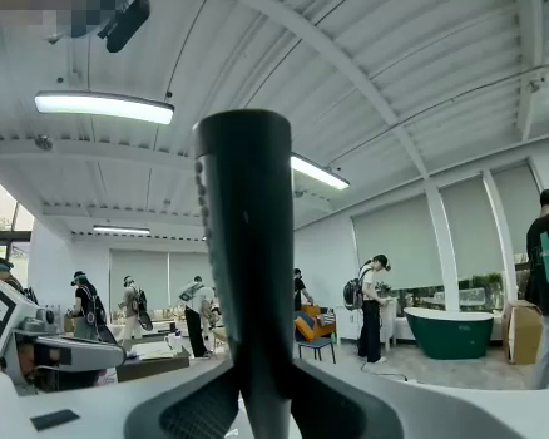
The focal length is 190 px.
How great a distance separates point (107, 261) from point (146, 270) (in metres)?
1.01

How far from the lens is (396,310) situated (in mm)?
2751

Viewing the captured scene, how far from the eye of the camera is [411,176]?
2.72 meters

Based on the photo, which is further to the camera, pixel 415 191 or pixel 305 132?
pixel 415 191

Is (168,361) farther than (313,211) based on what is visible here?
No

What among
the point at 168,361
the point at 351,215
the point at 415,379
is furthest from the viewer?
the point at 351,215

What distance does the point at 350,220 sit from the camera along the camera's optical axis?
3.78 m

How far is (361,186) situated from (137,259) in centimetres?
525.4

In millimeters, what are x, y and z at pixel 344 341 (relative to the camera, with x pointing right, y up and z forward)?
(1331, -2206, 2911)

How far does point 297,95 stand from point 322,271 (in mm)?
3411

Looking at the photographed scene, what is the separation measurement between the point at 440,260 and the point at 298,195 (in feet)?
7.97

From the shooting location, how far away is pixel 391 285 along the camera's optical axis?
9.549 feet

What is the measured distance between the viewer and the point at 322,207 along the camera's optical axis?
3662 millimetres

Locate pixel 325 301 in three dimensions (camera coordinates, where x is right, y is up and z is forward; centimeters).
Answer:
(114.6, -177.9, 383.0)

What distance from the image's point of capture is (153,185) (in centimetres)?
260.0

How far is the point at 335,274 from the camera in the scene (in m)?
3.80

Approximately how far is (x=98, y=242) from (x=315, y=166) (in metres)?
5.08

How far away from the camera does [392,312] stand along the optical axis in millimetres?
2555

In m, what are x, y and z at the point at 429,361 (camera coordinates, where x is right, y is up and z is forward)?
(1.977, -1.630, 1.526)

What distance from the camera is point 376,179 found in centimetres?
313.0

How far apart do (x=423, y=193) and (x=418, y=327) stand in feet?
7.03

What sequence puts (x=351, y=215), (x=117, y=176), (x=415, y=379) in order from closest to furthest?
(x=415, y=379) → (x=117, y=176) → (x=351, y=215)

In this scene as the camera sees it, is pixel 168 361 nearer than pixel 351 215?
Yes
